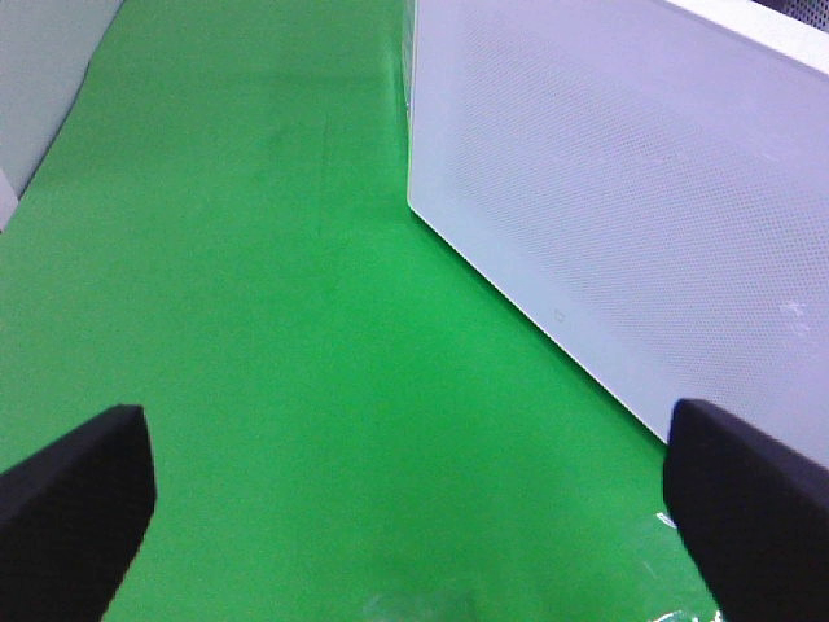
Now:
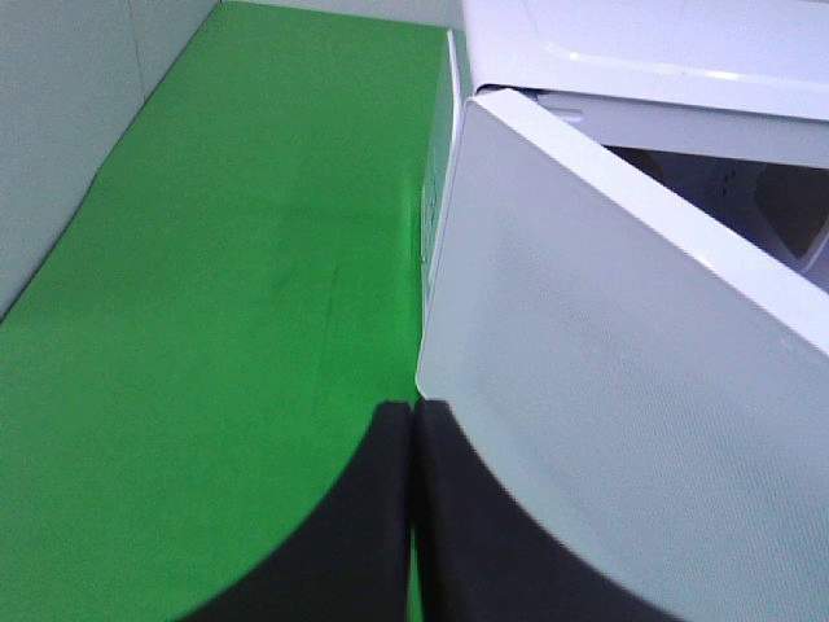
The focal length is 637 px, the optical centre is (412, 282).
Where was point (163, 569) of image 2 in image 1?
[202, 357]
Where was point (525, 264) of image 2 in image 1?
[489, 42]
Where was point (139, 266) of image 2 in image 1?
[142, 134]
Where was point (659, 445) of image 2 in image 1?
[612, 171]
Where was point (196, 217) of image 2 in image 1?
[188, 90]
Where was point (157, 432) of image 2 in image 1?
[180, 261]
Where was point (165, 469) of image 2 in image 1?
[192, 288]
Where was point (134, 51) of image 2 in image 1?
out of view
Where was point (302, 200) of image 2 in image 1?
[287, 68]
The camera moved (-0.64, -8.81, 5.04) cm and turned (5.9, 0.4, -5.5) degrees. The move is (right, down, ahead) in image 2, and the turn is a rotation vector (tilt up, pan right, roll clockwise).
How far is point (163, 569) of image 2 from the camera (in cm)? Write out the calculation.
Match in image 1: (202, 357)
Lens distortion: small
With the camera's turn undone = (202, 357) rotated by (-5.9, -0.4, 5.5) degrees = (184, 403)
Parallax in y = 403 − 569 = -166 px
Pixels from centre = 403 − 282 = 121 px
Depth = (focal length × move down − pixels from centre × move ahead) ÷ parallax = (637 × (-8.81) − 121 × 5.04) ÷ (-166) = (-5611.97 − 609.84) ÷ (-166) = -6221.81 ÷ (-166) = 37.5 cm
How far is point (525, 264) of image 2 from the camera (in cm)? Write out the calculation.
Match in image 1: (489, 42)
Lens distortion: small
With the camera's turn undone = (489, 42) rotated by (-5.9, -0.4, 5.5) degrees = (501, 122)
Parallax in y = 122 − 264 = -142 px
Pixels from centre = 122 − 282 = -160 px
Depth = (focal length × move down − pixels from centre × move ahead) ÷ parallax = (637 × (-8.81) − (-160) × 5.04) ÷ (-142) = (-5611.97 − (-806.4)) ÷ (-142) = -4805.57 ÷ (-142) = 33.8 cm
